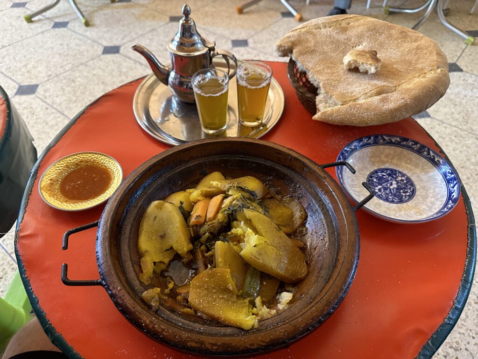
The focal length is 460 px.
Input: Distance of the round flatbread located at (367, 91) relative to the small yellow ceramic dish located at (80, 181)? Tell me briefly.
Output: About 41.1 cm.
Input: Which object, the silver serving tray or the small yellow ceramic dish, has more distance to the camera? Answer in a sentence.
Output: The silver serving tray is more distant.
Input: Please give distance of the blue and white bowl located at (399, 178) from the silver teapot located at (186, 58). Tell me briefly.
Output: ~34.0 cm
